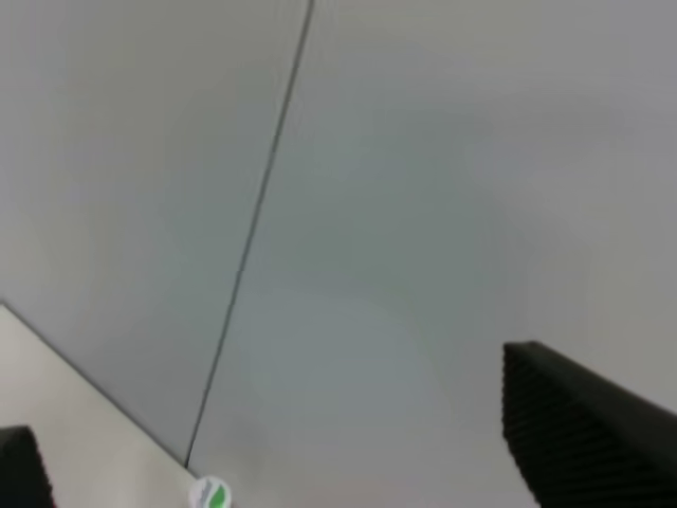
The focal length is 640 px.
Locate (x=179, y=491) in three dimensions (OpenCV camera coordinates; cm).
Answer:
(-15.1, 22.2, 60.9)

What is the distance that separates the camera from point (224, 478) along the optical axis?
0.600 meters

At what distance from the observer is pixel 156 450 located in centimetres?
63.0

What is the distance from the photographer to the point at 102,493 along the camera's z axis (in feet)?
1.910

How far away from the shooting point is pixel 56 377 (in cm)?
64.6

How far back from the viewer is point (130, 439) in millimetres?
629

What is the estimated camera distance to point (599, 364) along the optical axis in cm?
35.7

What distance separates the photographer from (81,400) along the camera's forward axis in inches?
25.11

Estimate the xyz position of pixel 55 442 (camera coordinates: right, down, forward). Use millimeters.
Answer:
(-262, 173, 599)

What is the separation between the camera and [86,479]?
0.586 meters

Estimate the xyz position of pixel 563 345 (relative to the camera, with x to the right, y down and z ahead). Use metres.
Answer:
(0.125, 0.051, 0.364)

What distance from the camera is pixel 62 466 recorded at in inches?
23.09
